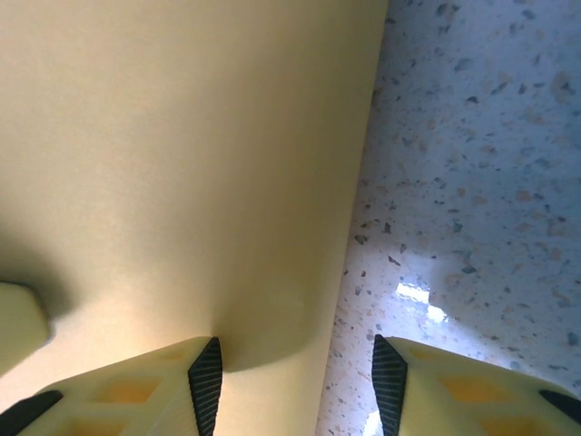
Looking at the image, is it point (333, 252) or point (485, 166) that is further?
point (333, 252)

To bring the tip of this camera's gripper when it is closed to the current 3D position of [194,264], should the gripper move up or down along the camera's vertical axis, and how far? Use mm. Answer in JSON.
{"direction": "up", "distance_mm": 23}

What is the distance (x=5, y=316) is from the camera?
7.9 centimetres

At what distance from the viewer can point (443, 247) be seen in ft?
0.314

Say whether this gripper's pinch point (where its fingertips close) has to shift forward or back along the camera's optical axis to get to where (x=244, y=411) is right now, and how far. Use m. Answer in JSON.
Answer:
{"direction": "forward", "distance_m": 0.025}

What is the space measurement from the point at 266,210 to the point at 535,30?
71mm

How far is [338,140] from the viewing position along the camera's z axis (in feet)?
0.309

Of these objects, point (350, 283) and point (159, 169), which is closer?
point (159, 169)

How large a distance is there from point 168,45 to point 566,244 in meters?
0.100

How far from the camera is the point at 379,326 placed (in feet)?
0.384

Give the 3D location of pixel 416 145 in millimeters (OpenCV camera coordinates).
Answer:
(33, -20, 93)

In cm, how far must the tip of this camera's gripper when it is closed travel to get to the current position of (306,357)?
2.5

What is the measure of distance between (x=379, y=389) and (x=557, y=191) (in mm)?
61

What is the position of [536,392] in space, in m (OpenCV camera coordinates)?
(0.042, 0.030, 0.061)

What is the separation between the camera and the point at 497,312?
91mm

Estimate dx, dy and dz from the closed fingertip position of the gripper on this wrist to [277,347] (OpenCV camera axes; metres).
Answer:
(-0.006, 0.004, 0.017)

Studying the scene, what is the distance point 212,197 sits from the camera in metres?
0.092

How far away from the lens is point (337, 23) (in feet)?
0.275

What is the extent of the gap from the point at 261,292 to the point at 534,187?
0.073 metres

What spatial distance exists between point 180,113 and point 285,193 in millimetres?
33

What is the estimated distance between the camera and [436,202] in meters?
0.094

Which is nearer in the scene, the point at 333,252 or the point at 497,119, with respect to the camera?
the point at 497,119

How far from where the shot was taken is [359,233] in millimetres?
112

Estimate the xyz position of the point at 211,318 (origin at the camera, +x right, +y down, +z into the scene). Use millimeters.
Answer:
(-23, 27, 101)

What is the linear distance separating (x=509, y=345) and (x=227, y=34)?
4.10 inches
